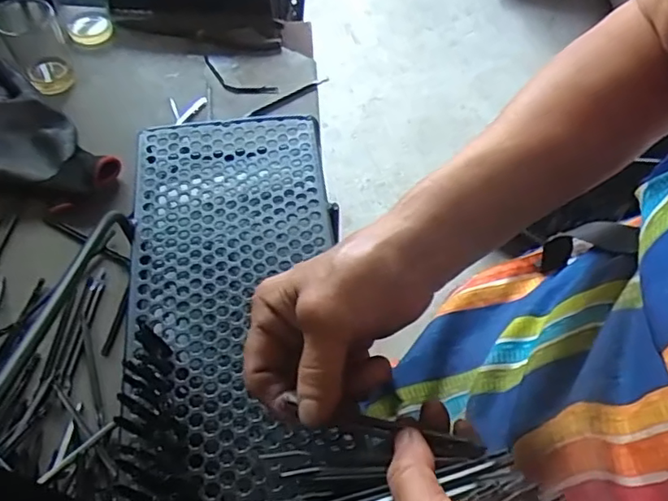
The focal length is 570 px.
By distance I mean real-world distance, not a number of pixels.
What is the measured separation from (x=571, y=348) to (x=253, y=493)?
7.94 inches

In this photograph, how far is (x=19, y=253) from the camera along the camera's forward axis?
1.631 feet

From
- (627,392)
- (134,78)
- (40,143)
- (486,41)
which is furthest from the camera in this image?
(486,41)

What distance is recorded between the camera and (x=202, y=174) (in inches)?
17.63

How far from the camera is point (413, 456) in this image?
0.26m

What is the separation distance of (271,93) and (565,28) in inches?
50.63

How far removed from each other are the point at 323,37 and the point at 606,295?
1321 mm

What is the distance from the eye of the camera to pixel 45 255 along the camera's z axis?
49.6 centimetres

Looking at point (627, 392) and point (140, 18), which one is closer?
point (627, 392)

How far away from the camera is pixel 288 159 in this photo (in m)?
0.46

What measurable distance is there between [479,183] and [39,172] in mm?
419

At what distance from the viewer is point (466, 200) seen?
303 mm

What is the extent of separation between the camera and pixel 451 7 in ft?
5.39

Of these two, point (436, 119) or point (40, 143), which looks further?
point (436, 119)

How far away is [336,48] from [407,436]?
1.36m

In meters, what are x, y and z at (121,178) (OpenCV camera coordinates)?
(-0.203, -0.069, 0.544)

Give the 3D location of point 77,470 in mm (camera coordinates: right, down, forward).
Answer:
(-177, 151, 393)

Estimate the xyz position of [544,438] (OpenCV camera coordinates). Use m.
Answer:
(0.109, 0.097, 0.294)

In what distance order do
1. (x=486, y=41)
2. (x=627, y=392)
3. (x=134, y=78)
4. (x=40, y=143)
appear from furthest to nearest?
(x=486, y=41) → (x=134, y=78) → (x=40, y=143) → (x=627, y=392)

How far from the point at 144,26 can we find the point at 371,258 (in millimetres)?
535

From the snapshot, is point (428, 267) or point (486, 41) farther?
point (486, 41)

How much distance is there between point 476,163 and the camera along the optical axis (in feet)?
1.01

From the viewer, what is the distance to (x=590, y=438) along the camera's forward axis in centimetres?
26.8
